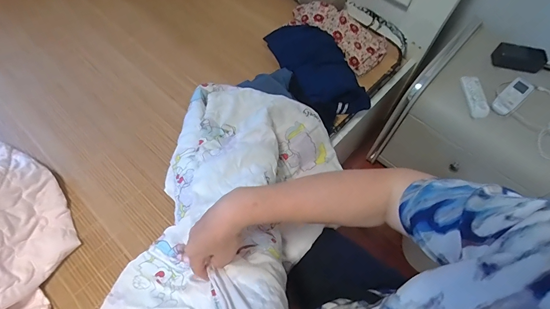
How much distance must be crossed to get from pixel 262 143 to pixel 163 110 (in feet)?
1.155

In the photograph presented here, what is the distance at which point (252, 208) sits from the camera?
0.388 metres

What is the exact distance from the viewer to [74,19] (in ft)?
3.478

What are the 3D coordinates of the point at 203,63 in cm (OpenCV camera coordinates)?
(-21.9, -28.0, 98.7)

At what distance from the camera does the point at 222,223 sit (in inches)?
15.42

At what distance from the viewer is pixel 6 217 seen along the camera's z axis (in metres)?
0.637

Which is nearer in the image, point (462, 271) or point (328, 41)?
point (462, 271)

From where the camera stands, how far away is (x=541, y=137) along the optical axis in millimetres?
848

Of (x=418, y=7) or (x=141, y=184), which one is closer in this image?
(x=141, y=184)

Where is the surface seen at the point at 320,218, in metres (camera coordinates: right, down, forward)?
(0.057, 0.080, 0.399)

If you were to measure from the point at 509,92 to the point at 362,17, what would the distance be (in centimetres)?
55.0

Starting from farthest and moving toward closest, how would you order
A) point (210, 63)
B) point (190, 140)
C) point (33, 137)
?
1. point (210, 63)
2. point (33, 137)
3. point (190, 140)

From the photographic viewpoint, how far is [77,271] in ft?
2.188

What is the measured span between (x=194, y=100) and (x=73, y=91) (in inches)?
15.34

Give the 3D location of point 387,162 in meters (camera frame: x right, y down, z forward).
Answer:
(0.434, 0.032, 1.242)

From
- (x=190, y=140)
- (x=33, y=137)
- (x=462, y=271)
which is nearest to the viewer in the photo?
(x=462, y=271)

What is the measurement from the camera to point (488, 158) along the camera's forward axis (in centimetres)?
89.2

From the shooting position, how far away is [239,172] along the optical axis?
0.640 meters

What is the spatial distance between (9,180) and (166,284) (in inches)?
15.93

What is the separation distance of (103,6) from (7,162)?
0.660 metres

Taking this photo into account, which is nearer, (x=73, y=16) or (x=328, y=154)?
(x=328, y=154)

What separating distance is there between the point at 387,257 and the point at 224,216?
40.4 cm

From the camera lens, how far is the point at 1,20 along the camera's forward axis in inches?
40.21
